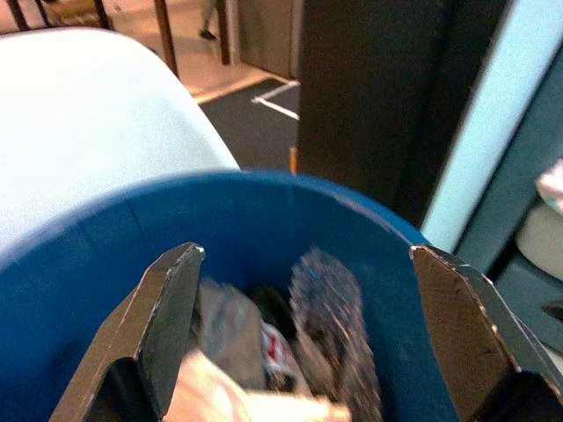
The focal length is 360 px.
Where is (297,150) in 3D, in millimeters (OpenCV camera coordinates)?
(22, -83, 517)

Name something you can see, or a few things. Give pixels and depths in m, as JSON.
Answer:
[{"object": "trash", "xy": [325, 299], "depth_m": 0.279}]

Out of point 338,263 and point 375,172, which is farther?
point 375,172

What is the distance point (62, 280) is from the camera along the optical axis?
25.3 cm

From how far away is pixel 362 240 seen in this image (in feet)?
0.83

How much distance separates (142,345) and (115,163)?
30.5 cm

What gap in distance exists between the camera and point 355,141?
0.42m

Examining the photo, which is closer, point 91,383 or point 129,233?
point 91,383

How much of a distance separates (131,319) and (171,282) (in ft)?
0.04

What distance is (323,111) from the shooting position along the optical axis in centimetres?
44.2

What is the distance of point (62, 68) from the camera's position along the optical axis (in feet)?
0.97

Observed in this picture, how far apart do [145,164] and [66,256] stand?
0.12 metres

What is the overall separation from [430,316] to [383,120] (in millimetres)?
317

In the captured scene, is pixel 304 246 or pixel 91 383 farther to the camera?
pixel 304 246

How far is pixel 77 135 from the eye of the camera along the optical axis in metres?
0.32

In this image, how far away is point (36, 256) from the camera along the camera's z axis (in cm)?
23.8

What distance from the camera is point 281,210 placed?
0.946ft

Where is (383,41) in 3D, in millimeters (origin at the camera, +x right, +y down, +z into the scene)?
(95, -157, 338)
